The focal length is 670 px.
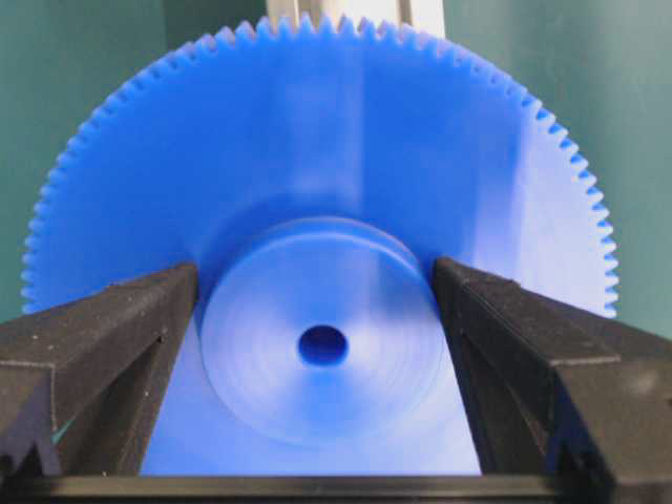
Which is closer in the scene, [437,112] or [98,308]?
[98,308]

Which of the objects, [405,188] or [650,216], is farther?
[650,216]

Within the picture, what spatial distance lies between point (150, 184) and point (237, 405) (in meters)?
0.059

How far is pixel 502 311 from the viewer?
0.118 meters

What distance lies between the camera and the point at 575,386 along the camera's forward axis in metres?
0.090

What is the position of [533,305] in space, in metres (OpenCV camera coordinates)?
(0.037, 0.010, 0.119)

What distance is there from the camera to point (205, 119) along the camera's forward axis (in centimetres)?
15.9

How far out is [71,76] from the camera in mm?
275

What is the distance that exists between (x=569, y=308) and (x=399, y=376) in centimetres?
5.3

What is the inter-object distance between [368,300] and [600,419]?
0.077 meters

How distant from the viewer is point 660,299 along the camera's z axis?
0.813 feet

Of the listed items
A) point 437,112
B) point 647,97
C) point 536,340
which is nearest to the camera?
point 536,340

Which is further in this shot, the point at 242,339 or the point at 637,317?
the point at 637,317

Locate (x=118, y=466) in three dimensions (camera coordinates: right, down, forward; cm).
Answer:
(-3.7, 4.0, 12.1)

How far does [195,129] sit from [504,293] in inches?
3.21

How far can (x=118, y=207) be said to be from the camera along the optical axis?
0.543 ft

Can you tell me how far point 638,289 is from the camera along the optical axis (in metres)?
0.248

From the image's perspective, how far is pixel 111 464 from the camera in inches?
4.77

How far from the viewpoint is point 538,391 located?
0.318 ft

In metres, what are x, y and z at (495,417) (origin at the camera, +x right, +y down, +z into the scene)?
(0.033, 0.032, 0.128)

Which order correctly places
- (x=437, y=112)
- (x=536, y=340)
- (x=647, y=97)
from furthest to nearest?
(x=647, y=97) > (x=437, y=112) > (x=536, y=340)

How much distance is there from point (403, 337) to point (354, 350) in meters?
0.012

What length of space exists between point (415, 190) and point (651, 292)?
134 mm
